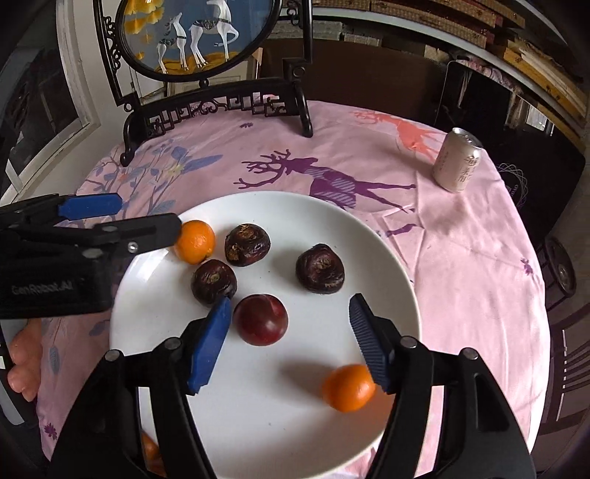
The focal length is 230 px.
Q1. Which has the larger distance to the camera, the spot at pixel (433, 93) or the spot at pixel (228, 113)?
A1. the spot at pixel (433, 93)

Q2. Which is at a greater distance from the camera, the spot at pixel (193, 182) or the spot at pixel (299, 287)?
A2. the spot at pixel (193, 182)

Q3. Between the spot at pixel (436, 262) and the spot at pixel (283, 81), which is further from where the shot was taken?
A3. the spot at pixel (283, 81)

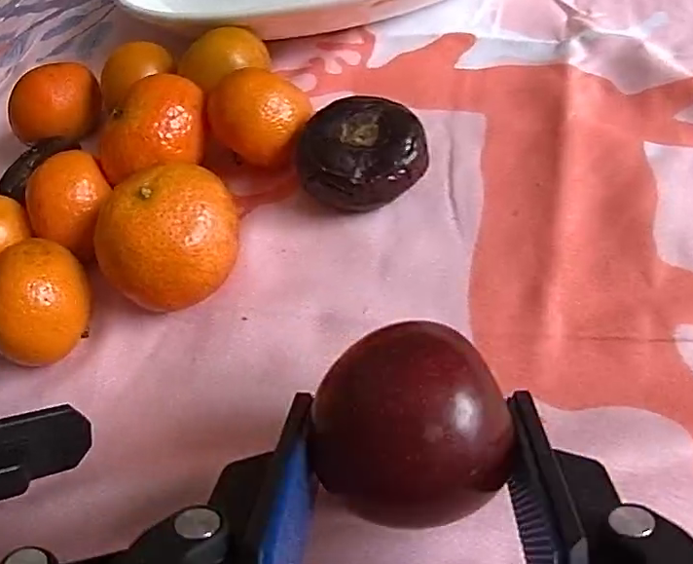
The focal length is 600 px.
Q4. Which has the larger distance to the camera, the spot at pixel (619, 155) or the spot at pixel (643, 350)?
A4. the spot at pixel (619, 155)

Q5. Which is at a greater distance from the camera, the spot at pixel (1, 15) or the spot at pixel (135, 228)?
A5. the spot at pixel (1, 15)

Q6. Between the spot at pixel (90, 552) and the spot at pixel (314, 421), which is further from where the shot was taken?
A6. the spot at pixel (90, 552)

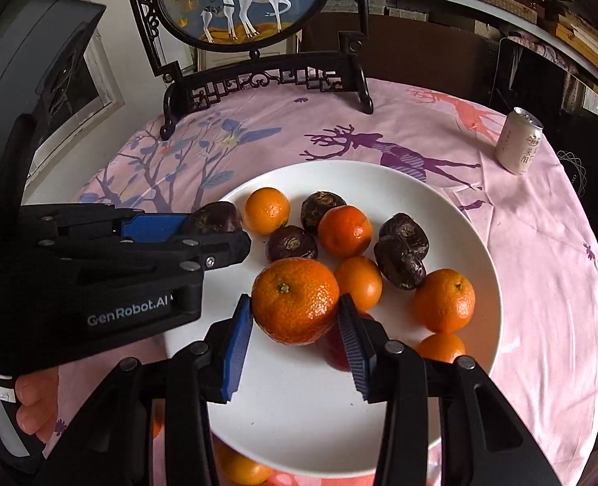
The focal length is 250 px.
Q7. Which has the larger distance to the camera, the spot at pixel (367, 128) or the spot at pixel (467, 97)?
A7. the spot at pixel (467, 97)

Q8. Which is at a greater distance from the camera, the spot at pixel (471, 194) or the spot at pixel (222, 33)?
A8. the spot at pixel (222, 33)

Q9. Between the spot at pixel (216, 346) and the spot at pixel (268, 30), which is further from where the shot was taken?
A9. the spot at pixel (268, 30)

